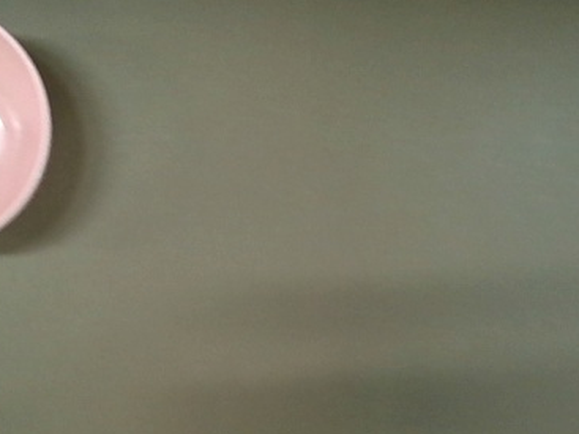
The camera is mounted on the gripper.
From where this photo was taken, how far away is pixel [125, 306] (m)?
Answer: around 0.386 metres
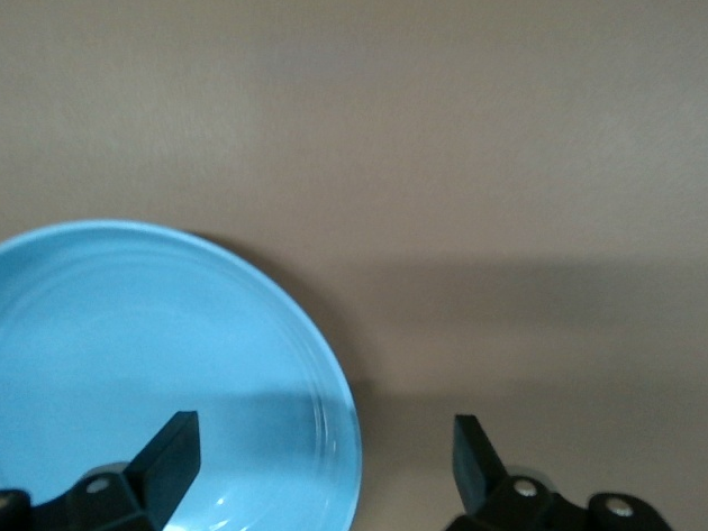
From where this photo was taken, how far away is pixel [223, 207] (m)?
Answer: around 0.194 metres
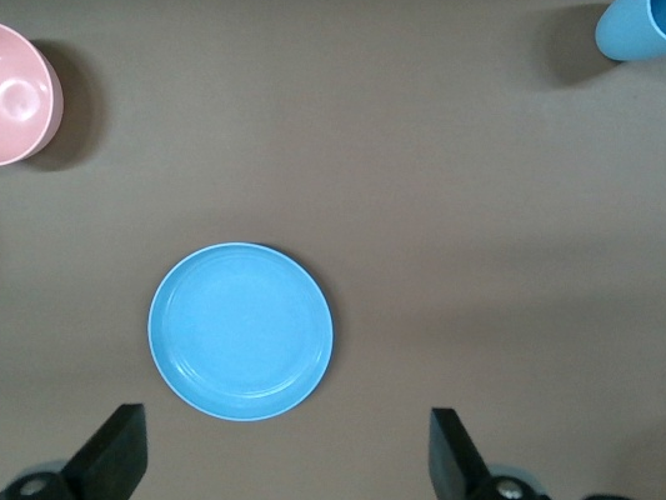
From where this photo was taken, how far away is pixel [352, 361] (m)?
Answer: around 0.545 metres
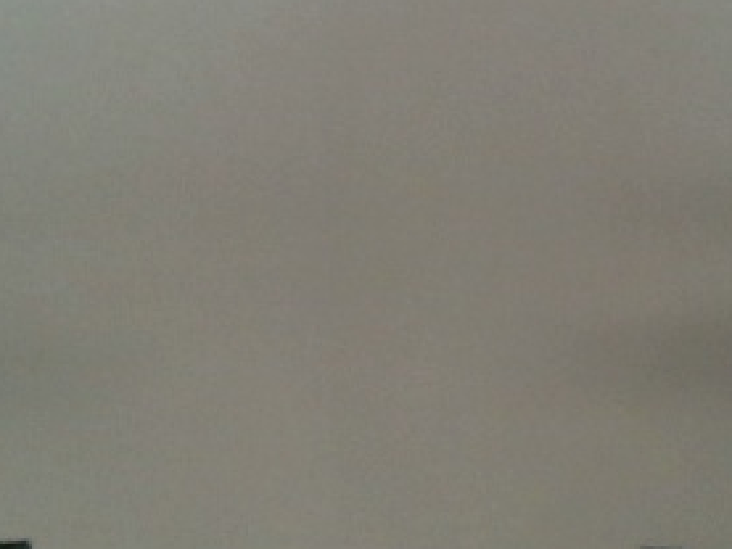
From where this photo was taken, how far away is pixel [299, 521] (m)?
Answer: around 0.600 metres
